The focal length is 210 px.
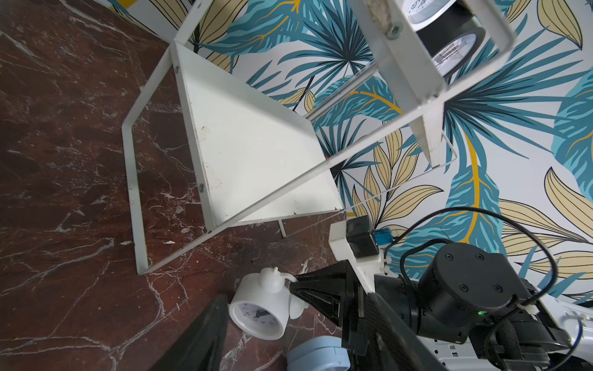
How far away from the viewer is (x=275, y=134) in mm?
317

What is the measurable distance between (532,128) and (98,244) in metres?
0.950

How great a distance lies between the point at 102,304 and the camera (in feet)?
0.716

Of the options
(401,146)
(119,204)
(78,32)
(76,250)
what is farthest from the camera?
(401,146)

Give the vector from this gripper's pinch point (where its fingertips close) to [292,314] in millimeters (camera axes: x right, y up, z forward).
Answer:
(-6, -123, 202)

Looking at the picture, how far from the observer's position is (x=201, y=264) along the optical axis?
1.032ft

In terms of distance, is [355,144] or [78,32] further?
[78,32]

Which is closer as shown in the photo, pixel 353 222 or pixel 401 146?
pixel 353 222

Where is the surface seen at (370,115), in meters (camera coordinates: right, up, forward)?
(0.294, 0.254, 0.818)

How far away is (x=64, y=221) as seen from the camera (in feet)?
0.725

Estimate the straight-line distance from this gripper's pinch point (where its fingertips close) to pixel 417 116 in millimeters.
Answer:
99

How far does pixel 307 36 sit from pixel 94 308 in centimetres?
70.5

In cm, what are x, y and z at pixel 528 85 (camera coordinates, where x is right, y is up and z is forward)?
(64.1, 25.7, 57.1)

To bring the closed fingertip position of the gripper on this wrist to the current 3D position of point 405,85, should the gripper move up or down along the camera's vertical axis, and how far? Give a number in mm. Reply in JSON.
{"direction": "up", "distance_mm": 96}

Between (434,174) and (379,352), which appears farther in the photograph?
(434,174)

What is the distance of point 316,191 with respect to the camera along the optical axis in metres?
0.345

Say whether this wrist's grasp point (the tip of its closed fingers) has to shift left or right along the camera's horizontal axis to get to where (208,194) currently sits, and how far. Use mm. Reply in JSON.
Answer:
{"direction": "left", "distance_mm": 76}

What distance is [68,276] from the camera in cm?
20.8

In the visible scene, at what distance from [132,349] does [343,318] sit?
236mm

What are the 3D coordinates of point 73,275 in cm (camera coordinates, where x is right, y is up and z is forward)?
(-22.7, -8.7, 21.1)

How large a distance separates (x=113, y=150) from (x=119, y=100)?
3.42 inches

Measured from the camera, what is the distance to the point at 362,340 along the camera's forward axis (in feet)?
0.777

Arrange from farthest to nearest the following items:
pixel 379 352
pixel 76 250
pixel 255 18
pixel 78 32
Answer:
pixel 255 18 → pixel 78 32 → pixel 76 250 → pixel 379 352

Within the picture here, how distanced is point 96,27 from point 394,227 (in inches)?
35.08

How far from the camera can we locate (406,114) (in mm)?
97

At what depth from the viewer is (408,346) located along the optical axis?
0.063 meters

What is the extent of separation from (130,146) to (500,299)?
0.458 metres
